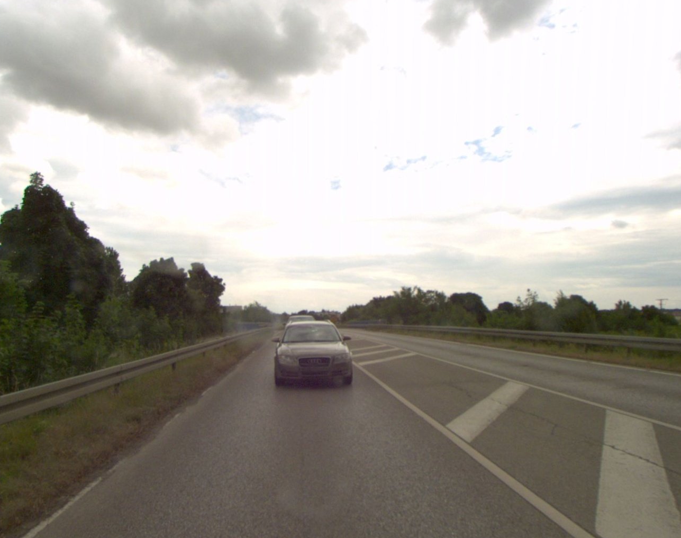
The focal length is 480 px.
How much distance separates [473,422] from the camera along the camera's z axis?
7.24 meters

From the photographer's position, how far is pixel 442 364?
15.4 metres

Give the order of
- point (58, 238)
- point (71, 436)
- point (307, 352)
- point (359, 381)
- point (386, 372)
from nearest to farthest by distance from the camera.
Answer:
point (71, 436)
point (307, 352)
point (359, 381)
point (386, 372)
point (58, 238)

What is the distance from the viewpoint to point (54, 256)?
17.4 m

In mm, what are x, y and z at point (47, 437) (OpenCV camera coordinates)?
(-3762, 2135, 5636)

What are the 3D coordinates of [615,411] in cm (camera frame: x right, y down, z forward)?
(430, 229, 783)

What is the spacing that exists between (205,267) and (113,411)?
43300 mm

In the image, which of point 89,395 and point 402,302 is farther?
point 402,302

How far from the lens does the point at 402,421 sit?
735 cm

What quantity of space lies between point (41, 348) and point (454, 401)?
7.74m

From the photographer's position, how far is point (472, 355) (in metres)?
18.1

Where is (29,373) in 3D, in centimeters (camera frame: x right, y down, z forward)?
(-581, 194, 831)

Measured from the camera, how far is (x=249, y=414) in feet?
26.3

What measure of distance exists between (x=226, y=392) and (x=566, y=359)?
11.1 m

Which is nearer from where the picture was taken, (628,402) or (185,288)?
(628,402)

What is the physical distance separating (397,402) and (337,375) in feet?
5.63

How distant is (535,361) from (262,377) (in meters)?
8.83

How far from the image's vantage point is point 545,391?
9.82 m

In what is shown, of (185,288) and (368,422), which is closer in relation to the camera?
(368,422)

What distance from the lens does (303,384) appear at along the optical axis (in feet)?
35.8

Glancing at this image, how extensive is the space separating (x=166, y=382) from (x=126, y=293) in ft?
99.5

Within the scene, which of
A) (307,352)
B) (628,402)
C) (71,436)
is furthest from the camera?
(307,352)

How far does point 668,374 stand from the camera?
11936mm
